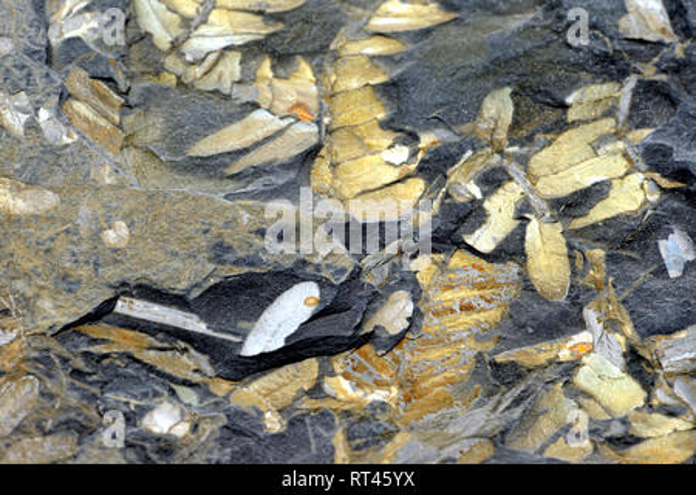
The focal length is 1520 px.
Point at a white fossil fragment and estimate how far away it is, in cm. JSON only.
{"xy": [167, 317], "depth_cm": 26.7}
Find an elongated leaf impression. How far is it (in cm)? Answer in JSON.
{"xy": [548, 259], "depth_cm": 27.2}
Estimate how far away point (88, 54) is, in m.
0.261
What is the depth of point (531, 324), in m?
0.276
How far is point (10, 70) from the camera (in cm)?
26.1
